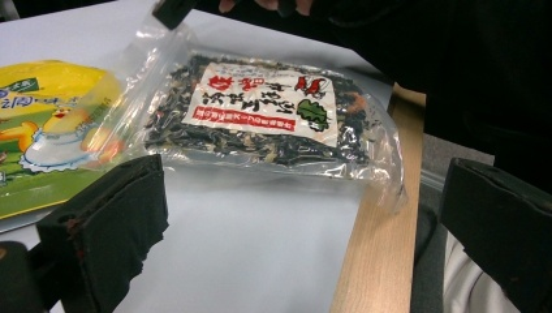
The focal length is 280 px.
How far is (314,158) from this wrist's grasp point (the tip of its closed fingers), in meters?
0.095

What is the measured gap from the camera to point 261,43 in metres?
0.429

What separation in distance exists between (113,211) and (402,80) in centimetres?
34.7

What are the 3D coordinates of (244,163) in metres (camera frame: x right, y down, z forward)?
(-0.023, 0.005, 0.199)

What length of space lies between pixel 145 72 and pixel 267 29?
0.819ft

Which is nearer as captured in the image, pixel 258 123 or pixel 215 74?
pixel 258 123

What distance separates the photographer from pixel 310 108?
239 mm

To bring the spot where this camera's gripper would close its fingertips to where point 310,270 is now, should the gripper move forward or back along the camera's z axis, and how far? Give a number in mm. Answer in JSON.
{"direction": "forward", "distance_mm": 54}

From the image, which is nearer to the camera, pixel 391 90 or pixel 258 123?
pixel 258 123

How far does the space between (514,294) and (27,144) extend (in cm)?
25.1

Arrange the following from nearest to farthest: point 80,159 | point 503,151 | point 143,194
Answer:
point 143,194 < point 80,159 < point 503,151

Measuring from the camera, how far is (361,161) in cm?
21.7

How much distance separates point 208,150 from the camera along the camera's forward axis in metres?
0.201

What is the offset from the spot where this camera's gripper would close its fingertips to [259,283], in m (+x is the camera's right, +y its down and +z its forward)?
(-0.019, 0.063, 0.044)

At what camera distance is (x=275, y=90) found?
0.250m

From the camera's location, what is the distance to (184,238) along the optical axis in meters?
0.172

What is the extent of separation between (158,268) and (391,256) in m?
0.155

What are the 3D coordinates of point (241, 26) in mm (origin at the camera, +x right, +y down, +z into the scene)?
(-59, -220, 477)

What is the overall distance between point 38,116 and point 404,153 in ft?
1.059

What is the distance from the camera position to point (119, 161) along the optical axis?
19.1 centimetres

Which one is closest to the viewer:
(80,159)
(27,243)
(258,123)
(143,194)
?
(143,194)

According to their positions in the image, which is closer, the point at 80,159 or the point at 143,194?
the point at 143,194

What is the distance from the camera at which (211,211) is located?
0.189 metres

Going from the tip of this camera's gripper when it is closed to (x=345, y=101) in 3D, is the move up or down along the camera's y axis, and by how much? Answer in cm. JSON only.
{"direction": "up", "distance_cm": 5.7}

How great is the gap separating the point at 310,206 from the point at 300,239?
29mm

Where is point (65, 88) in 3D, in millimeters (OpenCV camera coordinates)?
(-189, -62, 252)

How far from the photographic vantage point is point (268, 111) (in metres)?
0.230
